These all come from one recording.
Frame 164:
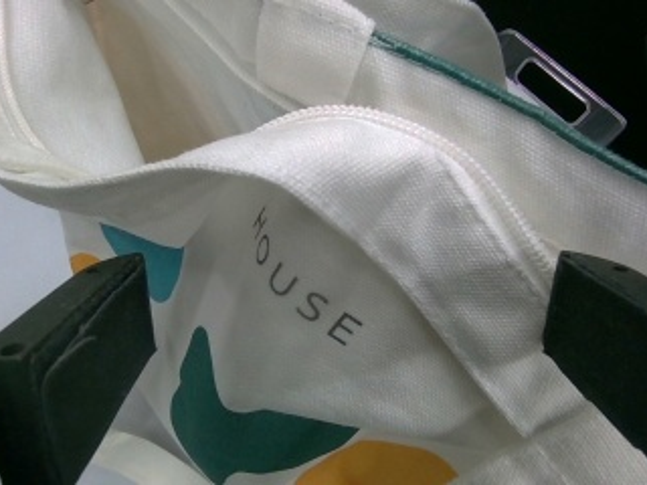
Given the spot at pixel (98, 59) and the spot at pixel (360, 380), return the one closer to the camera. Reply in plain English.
The spot at pixel (360, 380) is the nearer one.
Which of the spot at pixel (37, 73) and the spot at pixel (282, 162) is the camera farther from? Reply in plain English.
I think the spot at pixel (37, 73).
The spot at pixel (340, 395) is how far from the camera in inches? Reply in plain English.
I'd estimate 5.7 in.
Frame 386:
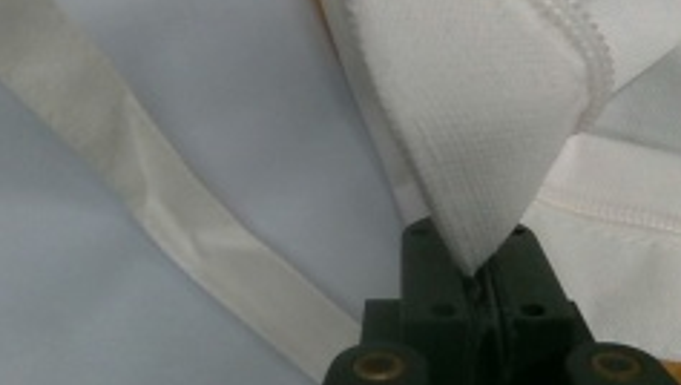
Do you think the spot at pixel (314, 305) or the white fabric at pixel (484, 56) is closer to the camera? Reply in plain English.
Closer: the white fabric at pixel (484, 56)
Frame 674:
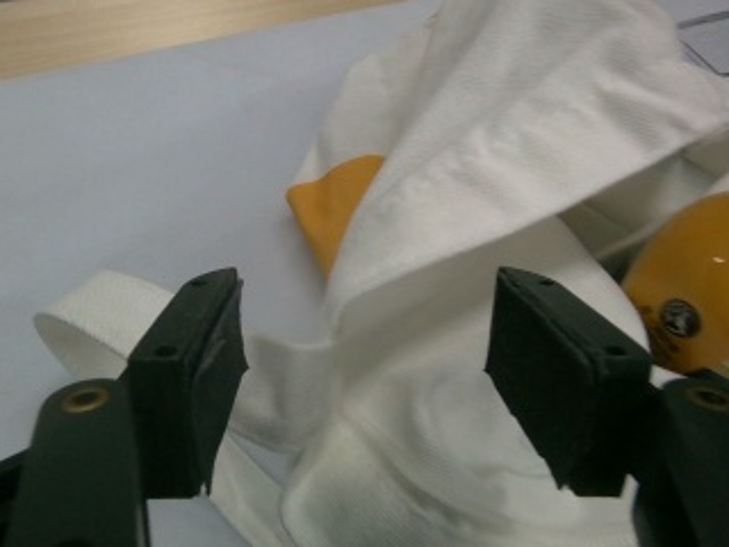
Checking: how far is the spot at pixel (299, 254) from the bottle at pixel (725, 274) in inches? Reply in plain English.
I get 6.8 in.
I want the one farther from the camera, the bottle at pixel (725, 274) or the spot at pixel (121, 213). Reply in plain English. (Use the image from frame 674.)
The spot at pixel (121, 213), I'd say.
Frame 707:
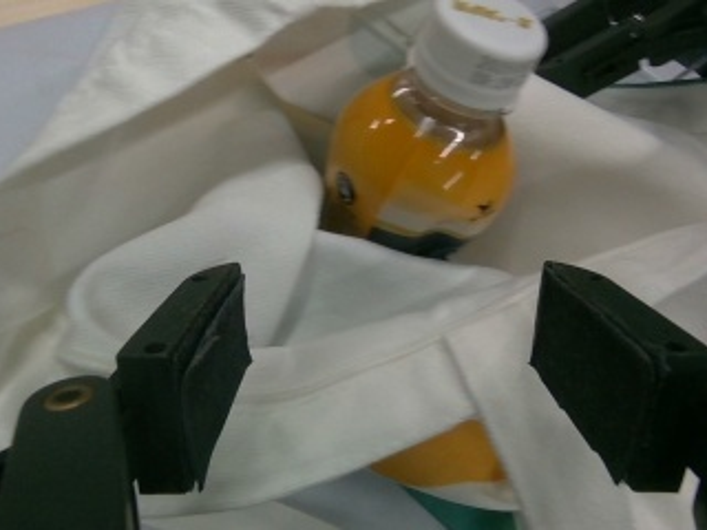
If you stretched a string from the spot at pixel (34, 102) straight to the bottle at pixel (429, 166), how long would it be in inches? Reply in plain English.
About 10.3 in, straight-line.
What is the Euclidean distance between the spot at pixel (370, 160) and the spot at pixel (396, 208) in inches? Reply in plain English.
Around 0.6 in, point to point.
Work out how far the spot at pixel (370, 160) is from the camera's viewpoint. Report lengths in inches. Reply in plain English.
That's 5.5 in.
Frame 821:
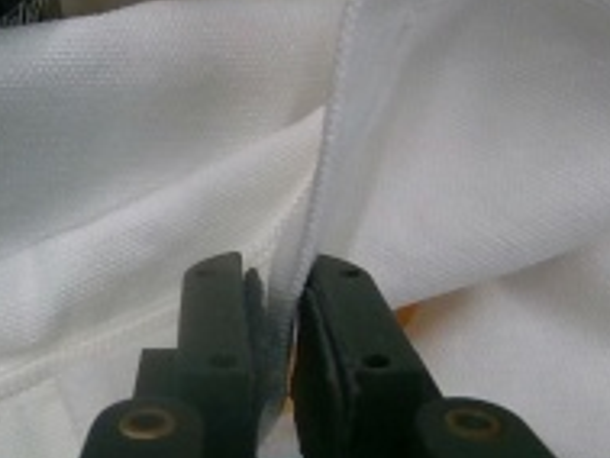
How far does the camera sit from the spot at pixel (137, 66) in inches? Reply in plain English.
Roughly 4.1 in from the viewpoint.
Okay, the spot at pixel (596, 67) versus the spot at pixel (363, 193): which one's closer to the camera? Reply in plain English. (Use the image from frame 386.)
I'd say the spot at pixel (596, 67).
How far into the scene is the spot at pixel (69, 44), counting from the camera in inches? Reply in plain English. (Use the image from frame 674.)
It's 11.9 in away.
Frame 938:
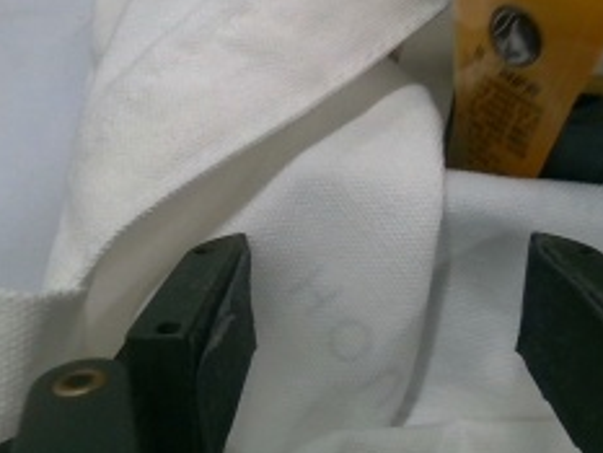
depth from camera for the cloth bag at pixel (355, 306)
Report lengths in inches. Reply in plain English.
The cloth bag at pixel (355, 306) sits about 4.6 in away.
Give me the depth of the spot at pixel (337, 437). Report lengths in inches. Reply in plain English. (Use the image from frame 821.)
3.0 in or so.
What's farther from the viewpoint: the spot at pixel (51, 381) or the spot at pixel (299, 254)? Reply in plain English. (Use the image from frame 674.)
The spot at pixel (299, 254) is more distant.
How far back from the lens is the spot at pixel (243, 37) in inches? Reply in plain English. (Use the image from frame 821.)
Looks like 4.7 in.
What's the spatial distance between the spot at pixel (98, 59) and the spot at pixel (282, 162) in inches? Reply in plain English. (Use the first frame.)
About 5.5 in apart.
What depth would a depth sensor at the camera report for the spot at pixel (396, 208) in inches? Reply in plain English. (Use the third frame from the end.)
5.5 in.
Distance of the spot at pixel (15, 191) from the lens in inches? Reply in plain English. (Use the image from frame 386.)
I'd say 7.2 in.
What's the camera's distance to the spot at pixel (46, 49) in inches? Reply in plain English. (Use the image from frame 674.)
It's 11.7 in away.
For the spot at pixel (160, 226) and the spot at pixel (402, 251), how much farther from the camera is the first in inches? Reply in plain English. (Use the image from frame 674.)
Close to 5.7 in.
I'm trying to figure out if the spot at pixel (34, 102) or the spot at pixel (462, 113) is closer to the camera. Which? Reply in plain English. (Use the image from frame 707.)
Closer: the spot at pixel (462, 113)
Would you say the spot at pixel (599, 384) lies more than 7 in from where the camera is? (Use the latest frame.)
No.
